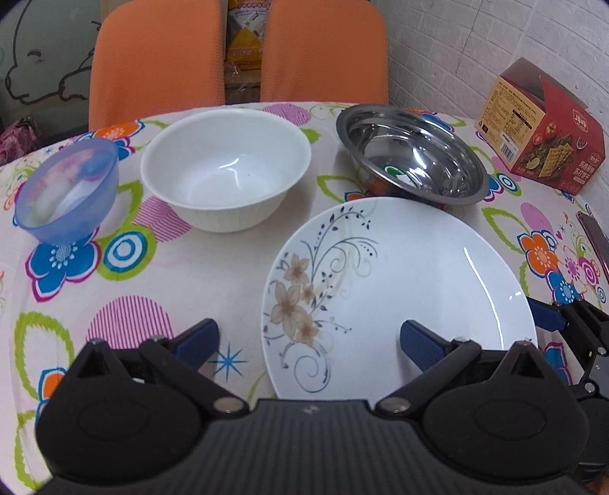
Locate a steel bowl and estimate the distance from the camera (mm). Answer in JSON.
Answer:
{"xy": [411, 152], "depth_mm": 248}

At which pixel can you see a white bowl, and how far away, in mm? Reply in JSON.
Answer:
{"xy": [225, 168], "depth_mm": 211}

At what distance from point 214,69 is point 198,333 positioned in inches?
25.21

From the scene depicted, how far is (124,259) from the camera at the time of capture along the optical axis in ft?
0.526

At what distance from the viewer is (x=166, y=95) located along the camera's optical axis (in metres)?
0.535

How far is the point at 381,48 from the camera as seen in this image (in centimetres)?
64.1

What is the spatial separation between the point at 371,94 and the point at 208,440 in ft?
2.814

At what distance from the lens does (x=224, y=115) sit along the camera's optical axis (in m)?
0.194

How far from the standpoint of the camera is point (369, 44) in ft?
2.058

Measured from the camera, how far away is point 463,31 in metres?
0.506

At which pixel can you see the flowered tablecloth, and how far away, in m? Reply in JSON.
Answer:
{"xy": [190, 267], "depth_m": 0.168}

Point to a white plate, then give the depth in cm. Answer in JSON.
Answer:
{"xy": [400, 289], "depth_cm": 18.2}

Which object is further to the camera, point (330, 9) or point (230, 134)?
point (330, 9)

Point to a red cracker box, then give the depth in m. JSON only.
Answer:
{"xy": [541, 126], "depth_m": 0.251}

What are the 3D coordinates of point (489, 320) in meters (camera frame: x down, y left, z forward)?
(0.047, -0.121, 0.165)

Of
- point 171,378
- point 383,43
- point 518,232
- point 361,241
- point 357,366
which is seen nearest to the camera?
point 171,378

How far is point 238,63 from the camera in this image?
2.676 feet

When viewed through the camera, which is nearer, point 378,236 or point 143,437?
point 143,437

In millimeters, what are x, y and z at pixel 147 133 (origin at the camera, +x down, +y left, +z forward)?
(-126, 176, 242)

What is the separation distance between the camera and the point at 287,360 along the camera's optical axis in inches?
4.98

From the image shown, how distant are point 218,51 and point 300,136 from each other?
0.542m

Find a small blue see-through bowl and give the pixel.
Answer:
[69, 187]

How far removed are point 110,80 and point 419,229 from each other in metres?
0.746
